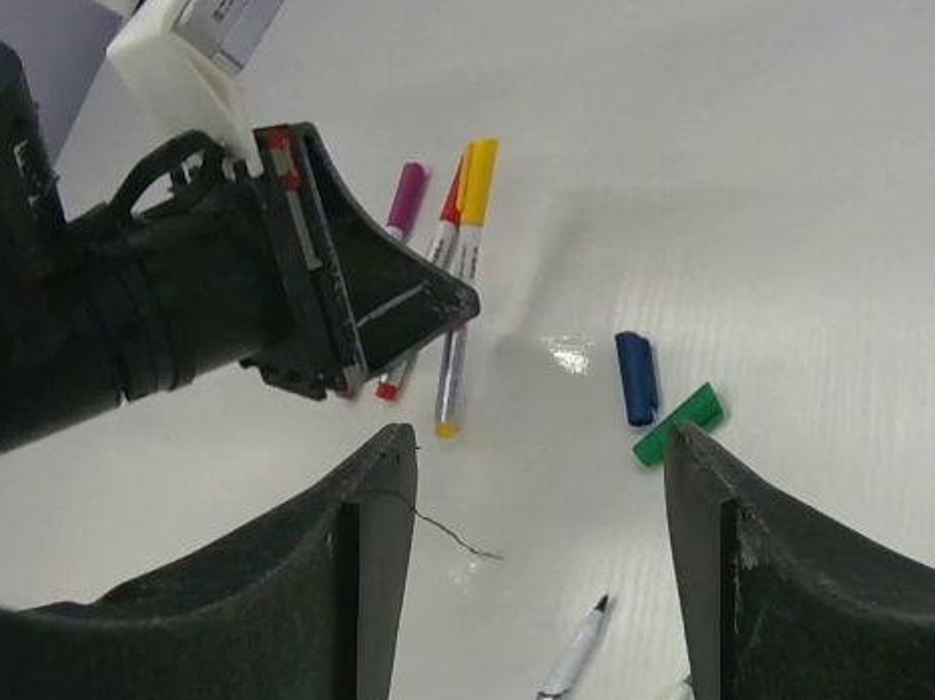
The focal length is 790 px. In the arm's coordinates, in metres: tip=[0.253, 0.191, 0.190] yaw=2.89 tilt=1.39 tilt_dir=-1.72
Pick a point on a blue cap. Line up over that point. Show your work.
Blue cap: at (633, 345)
Where the gripper would land: (773, 588)
Gap right in the picture ≈ -0.044 m
Gap up in the picture ≈ 0.104 m
Picture right, in the arm's axes = (cos(yaw), sin(yaw)) = (cos(2.89), sin(2.89)) = (-0.969, 0.249)
Picture up, in the arm's axes = (-sin(yaw), cos(yaw)) = (-0.249, -0.969)
Move = gap right · picture right + gap up · picture up = -0.044 · (-0.969, 0.249) + 0.104 · (-0.249, -0.969) = (0.017, -0.112) m
Target = tip + move = (0.253, 0.191) + (0.017, -0.112) = (0.270, 0.079) m
Distance to move = √(0.017² + (-0.112)²) = 0.113 m
Lined up to begin with (within 0.02 m)? 0.113 ≥ 0.02, so no
